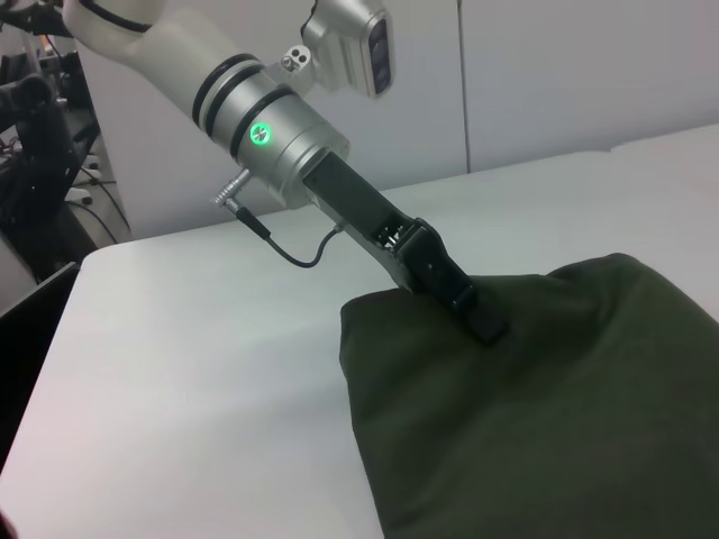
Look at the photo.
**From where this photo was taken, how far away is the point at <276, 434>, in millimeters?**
Roughly 393 mm from the viewpoint.

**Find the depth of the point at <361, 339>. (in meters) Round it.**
It's about 0.45 m away.

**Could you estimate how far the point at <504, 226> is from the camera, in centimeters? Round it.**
Roughly 63 cm from the viewpoint.

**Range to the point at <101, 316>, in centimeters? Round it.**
The depth is 57 cm.

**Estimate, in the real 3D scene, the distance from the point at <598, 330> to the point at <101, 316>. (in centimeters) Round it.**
39 cm or so.

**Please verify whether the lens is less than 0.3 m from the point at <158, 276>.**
Nope

